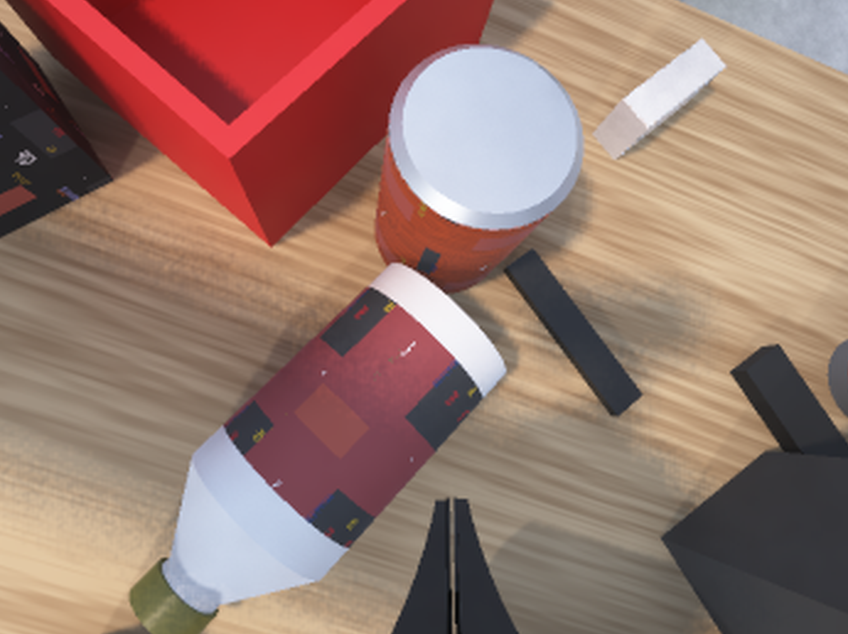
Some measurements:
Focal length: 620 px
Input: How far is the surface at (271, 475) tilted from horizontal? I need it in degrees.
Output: 11
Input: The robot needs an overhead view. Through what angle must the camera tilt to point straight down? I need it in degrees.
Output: 11
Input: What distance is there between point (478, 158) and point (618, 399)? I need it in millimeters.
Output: 165
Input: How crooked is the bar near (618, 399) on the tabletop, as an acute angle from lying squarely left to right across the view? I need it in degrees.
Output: 54
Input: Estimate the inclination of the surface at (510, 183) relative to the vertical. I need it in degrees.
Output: 90
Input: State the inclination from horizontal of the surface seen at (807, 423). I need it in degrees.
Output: 0
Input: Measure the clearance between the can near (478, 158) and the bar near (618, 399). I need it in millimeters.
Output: 5
